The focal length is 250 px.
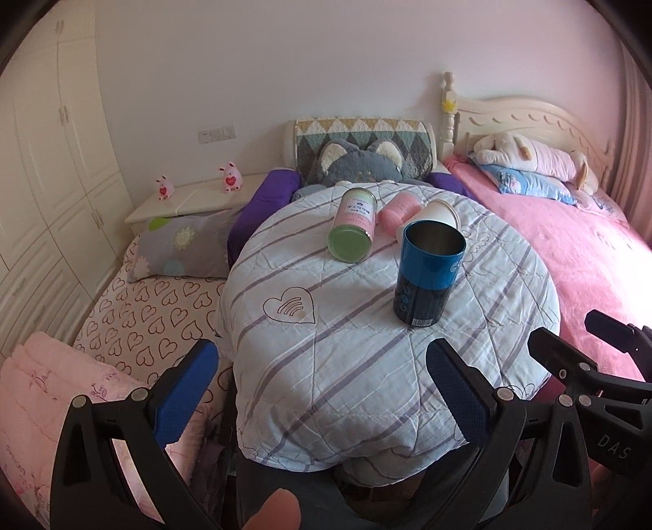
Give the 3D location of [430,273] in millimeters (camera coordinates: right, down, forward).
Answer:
(104, 5, 223)

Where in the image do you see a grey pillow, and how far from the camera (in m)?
(179,248), 1.020 m

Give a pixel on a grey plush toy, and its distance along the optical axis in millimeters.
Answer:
(358, 165), 999 millimeters

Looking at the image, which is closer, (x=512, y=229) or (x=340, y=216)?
(x=340, y=216)

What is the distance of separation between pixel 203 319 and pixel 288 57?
132.8 centimetres

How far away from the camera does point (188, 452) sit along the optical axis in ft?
1.327

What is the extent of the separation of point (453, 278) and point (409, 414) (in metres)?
0.143

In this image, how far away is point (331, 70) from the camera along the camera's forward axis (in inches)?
39.48

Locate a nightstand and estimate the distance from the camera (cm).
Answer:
(191, 199), 127.7 cm

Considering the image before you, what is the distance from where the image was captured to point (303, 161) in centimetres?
113.0

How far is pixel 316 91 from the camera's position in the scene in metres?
1.090

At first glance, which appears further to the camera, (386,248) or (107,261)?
(107,261)

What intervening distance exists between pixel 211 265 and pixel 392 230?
83.5cm

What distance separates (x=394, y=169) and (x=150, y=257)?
4.007 ft

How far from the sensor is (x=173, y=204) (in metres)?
1.271

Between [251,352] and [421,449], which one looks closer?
[421,449]

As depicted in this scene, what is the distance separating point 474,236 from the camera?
406 mm

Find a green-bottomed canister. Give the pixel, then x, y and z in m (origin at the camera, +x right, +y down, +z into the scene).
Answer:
[352, 224], at (0.044, -0.060, 0.338)

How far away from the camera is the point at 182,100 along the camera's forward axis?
110.4cm

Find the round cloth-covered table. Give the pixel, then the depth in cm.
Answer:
(326,367), 24.9 cm

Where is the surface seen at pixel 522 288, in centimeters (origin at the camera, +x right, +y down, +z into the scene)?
(31.3, 3.1, 29.5)

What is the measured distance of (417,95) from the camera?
103.0 cm
